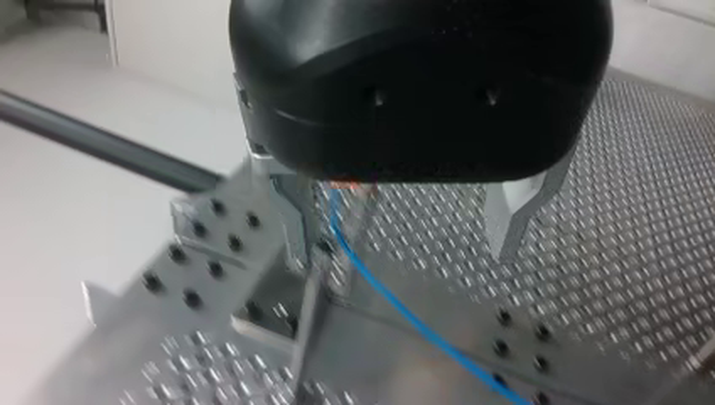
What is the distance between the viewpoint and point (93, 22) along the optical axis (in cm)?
199.3

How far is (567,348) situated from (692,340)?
4.86 inches

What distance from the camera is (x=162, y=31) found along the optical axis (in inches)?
65.94

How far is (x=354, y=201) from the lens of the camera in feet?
1.54

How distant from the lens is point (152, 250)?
128.0 cm

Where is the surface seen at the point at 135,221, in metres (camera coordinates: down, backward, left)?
(0.021, -1.334, 0.586)

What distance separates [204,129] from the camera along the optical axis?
1685 mm

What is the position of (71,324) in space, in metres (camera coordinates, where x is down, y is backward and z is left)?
(0.236, -1.096, 0.617)

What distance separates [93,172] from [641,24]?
1462 millimetres

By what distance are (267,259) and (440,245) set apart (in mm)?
153

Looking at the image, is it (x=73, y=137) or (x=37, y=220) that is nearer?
(x=73, y=137)

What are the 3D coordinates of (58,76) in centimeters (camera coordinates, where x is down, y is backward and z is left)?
(-46.1, -173.1, 102.0)

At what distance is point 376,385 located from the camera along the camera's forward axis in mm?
331

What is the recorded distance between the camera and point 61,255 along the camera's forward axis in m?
1.21

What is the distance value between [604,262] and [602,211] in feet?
0.28

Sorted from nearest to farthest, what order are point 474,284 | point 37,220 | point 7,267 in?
point 474,284
point 7,267
point 37,220

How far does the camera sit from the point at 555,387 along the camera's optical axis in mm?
360

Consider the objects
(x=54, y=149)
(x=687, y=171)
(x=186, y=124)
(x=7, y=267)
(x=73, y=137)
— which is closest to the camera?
(x=73, y=137)

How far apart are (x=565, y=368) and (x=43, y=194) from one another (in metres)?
1.38

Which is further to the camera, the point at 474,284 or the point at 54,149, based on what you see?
the point at 54,149

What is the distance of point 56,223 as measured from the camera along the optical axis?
1.28 metres

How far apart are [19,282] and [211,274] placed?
1.01 metres

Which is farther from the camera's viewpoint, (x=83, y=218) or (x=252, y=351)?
(x=83, y=218)
